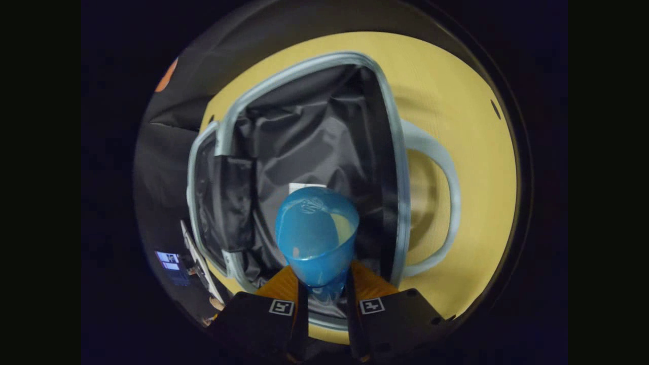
Point (418, 217) is how far from the camera in millimeters? No need to be exact.
165 mm
Please tell me whether point (321, 232) or point (287, 155) is farther from the camera.
point (287, 155)
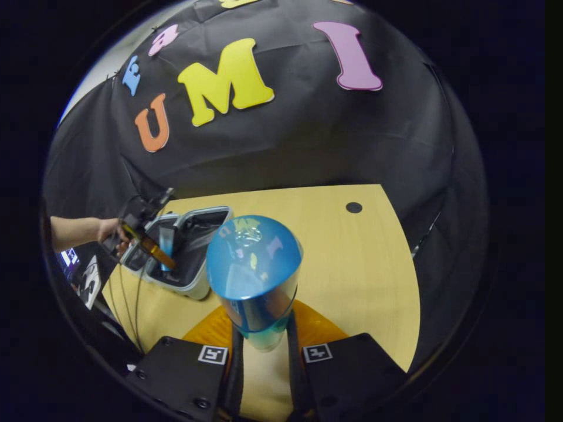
Point (292, 339) is how far from the camera in millimeters? No need to be exact.
82 mm
Please tell me whether point (287, 180) or point (370, 166) is farther from the camera.
point (287, 180)
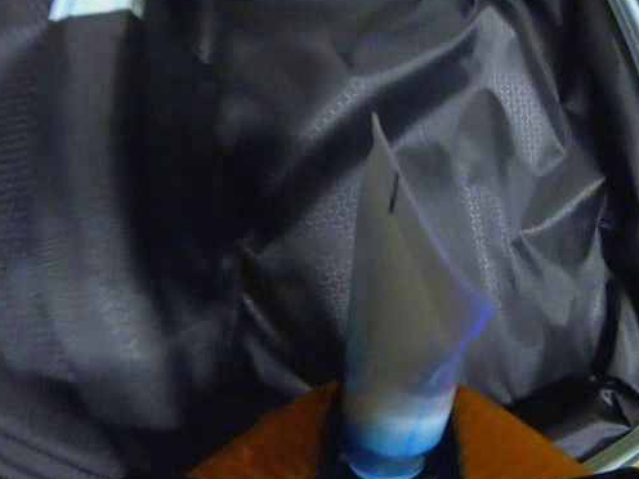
Point (509, 170) is how far from the camera in millimeters? No need to be exact.
168 mm
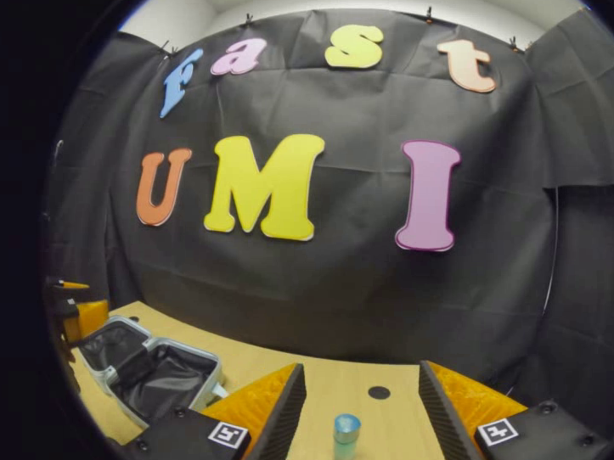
Point (286, 317) is how far from the camera in millimeters? No need to be exact.
777 mm
